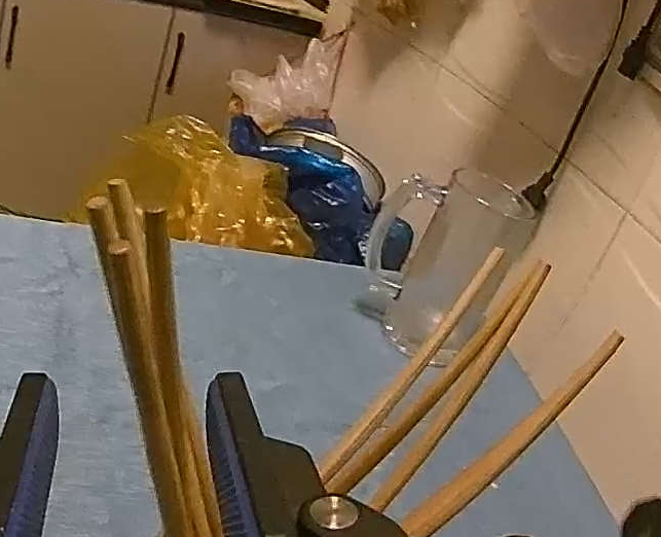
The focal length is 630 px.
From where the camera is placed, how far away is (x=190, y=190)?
0.722 m

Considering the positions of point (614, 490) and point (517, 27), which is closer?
point (614, 490)

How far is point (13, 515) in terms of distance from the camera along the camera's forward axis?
72 mm

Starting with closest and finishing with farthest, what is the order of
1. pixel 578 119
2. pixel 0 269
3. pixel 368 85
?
1. pixel 0 269
2. pixel 578 119
3. pixel 368 85

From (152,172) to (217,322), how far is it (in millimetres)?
334

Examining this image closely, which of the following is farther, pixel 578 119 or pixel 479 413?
pixel 578 119

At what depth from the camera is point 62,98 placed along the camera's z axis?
126.0 cm

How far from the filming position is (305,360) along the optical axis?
0.473m

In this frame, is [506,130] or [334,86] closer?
[506,130]

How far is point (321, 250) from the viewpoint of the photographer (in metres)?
0.941

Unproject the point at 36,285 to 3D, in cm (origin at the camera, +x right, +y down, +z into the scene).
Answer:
(-20.7, 1.4, 41.5)

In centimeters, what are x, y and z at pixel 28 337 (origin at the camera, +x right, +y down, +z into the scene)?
(-19.1, 4.7, 37.1)

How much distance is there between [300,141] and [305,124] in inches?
8.39

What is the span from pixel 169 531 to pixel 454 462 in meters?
0.314

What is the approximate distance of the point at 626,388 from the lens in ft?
2.012

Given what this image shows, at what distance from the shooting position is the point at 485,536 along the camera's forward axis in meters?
0.393

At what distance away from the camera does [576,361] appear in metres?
0.684

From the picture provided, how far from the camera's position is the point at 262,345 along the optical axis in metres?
0.468

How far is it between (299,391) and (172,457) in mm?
291

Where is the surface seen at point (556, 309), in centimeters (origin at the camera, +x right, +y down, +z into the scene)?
(27.4, 5.0, 72.1)

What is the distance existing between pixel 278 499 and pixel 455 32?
0.955m

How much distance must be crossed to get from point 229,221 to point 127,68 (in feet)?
2.453

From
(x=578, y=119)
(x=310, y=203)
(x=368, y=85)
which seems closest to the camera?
(x=578, y=119)
